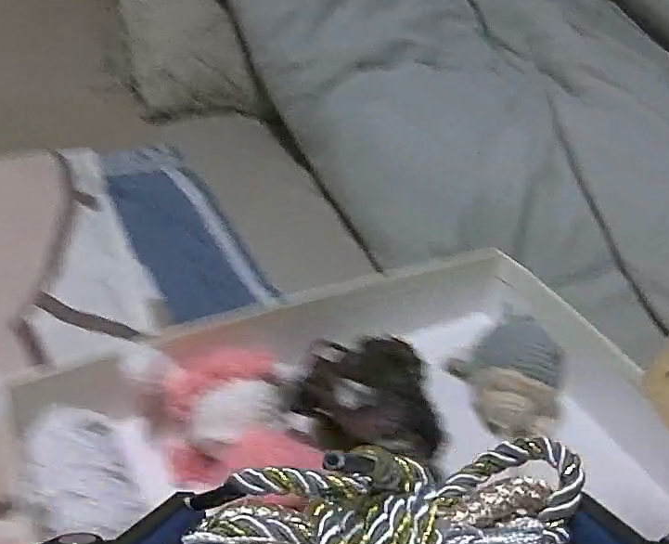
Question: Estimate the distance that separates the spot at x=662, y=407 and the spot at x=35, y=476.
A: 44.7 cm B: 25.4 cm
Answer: B

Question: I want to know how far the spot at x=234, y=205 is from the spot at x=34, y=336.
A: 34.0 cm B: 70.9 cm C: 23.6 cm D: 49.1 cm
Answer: C

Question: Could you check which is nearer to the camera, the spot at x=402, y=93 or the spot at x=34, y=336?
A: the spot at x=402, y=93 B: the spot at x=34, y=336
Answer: B

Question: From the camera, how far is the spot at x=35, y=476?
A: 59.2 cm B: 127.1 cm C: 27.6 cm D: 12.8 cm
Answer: C

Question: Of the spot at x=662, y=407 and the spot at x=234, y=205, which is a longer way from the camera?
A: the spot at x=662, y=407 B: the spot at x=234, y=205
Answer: B

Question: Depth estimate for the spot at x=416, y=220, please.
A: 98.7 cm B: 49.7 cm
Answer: B

